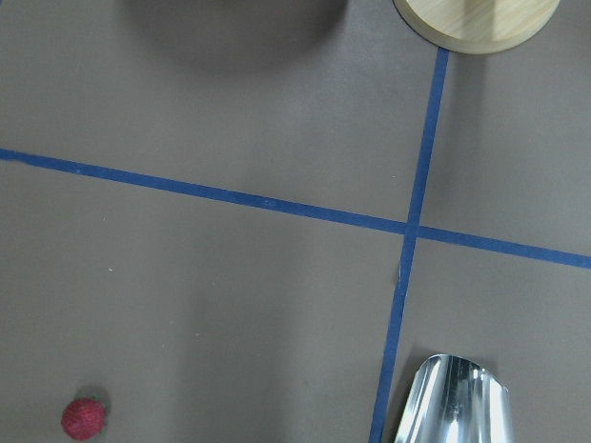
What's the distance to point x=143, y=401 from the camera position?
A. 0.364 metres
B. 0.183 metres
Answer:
A
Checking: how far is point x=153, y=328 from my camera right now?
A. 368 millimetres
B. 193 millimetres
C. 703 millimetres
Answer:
A
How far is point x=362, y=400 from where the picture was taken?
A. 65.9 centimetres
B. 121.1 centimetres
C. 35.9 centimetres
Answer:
C
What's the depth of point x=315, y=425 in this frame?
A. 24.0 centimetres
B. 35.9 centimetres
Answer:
B
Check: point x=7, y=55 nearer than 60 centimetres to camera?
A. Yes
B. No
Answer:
A
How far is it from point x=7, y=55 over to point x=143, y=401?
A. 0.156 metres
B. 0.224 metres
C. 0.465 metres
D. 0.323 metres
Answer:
D
